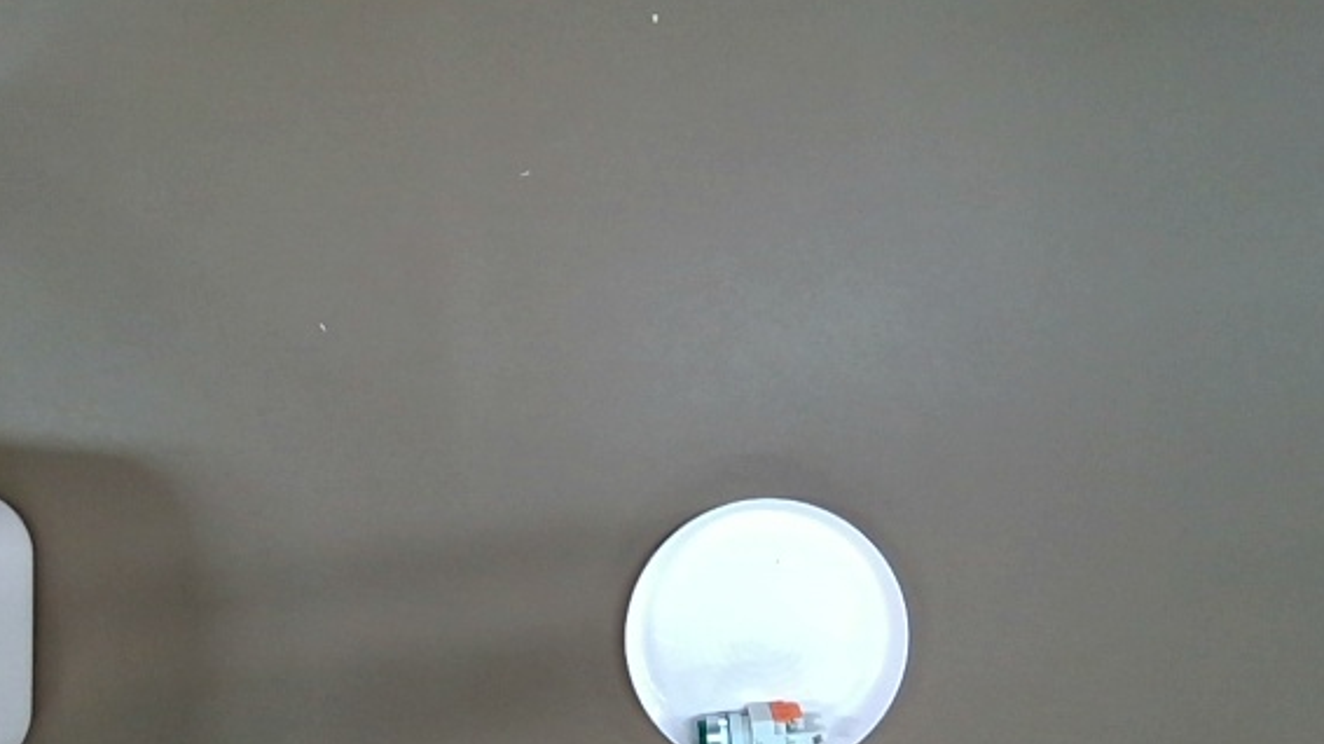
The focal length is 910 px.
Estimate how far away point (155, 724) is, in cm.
62.1
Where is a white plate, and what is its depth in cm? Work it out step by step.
Location: (766, 602)
Opposite edges: (625, 637), (906, 637)
Size in the image = 906 - 625 = 281 px
True size ≈ 18.4 cm
Depth = focal length * true size / size in the image = 910 * 18.4 / 281 = 59.6 cm
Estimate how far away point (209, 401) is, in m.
0.60
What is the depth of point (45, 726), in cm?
62.3
